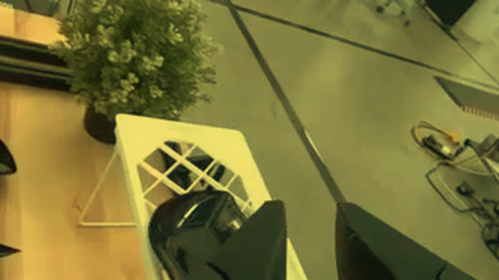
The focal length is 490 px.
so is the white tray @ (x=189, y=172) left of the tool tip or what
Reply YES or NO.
YES
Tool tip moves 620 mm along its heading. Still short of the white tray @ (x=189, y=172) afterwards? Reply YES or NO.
NO
